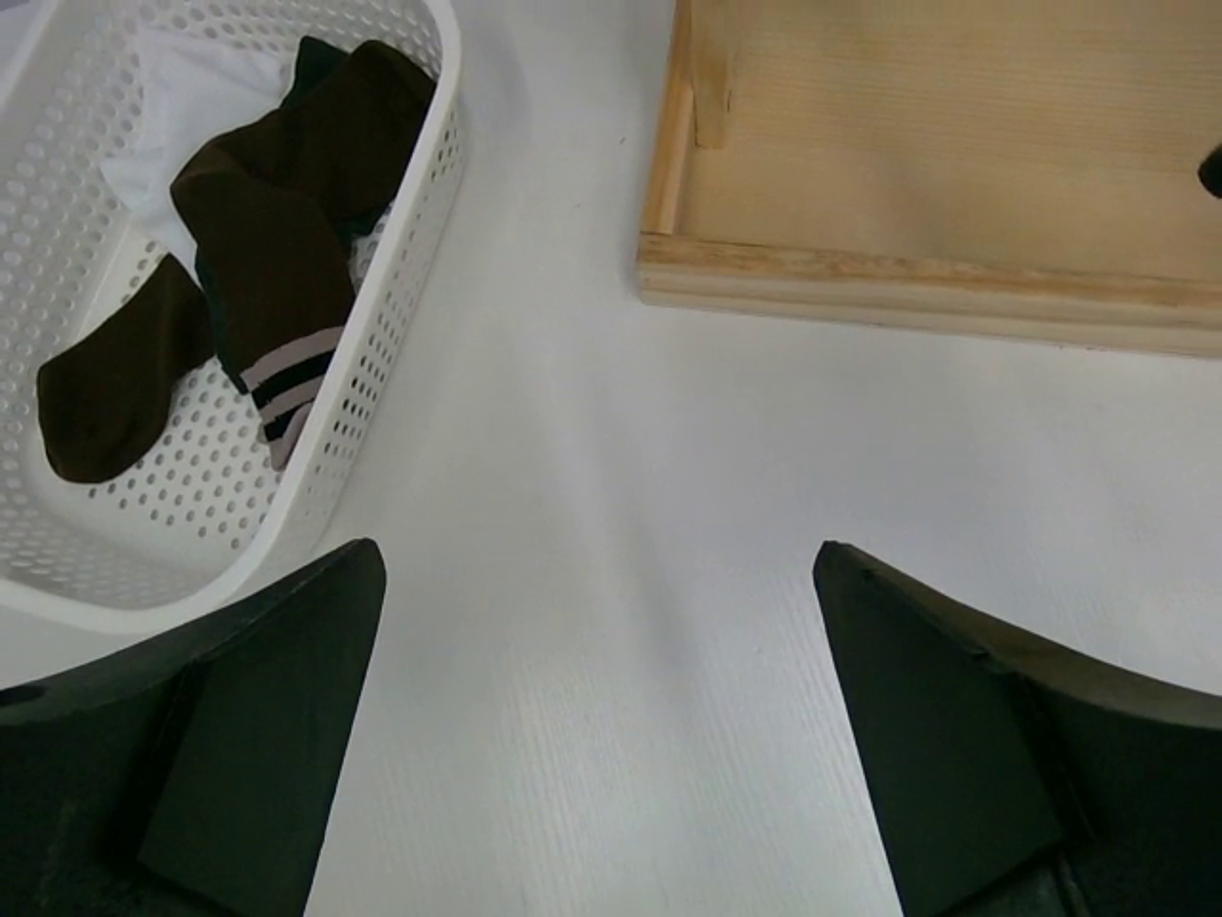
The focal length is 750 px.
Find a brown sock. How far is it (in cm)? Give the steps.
Pixel: (107, 390)
Opposite edges: (46, 451), (206, 309)
Span in pixels = √((206 − 46)² + (451 − 309)²) = 214 px
True span ≈ 11.9 cm
Distance from the camera = focal length × true span / span in pixels = 750 × 11.9 / 214 = 41.7 cm
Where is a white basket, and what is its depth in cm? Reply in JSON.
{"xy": [142, 553], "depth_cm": 40.8}
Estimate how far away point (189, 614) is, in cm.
31.5
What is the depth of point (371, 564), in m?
0.141
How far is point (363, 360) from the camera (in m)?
0.364
